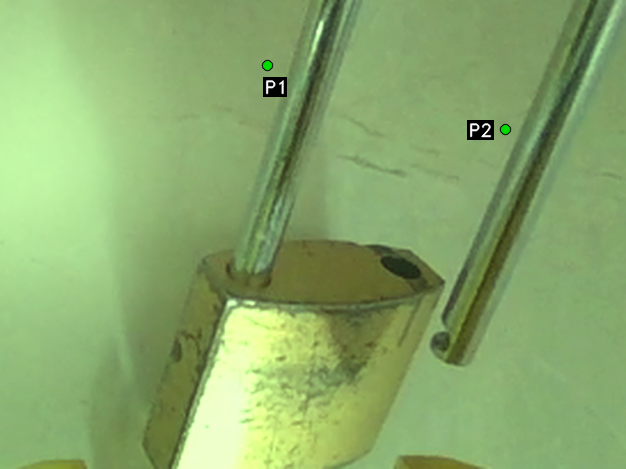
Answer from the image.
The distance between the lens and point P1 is 11.6 centimeters.
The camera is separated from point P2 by 12.8 centimeters.
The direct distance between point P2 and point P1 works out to 3.5 centimeters.
